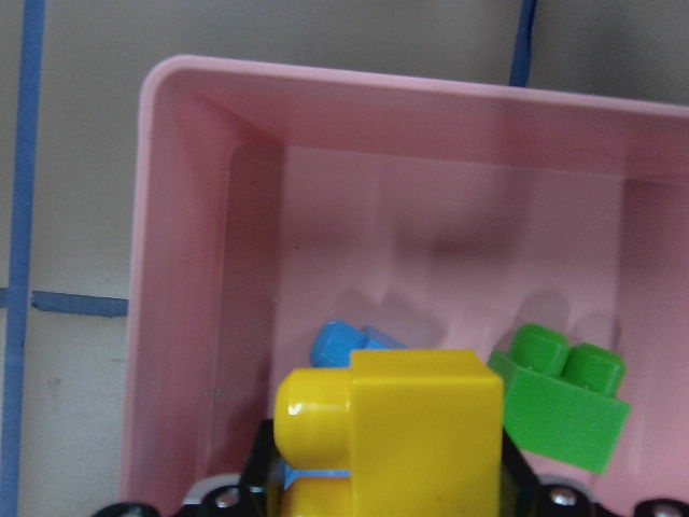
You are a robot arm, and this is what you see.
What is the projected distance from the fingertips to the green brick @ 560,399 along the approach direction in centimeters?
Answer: 7.2
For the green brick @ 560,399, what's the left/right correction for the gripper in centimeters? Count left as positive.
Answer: -8.8
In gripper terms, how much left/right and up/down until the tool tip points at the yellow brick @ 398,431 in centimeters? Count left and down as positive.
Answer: -0.1, -1.5
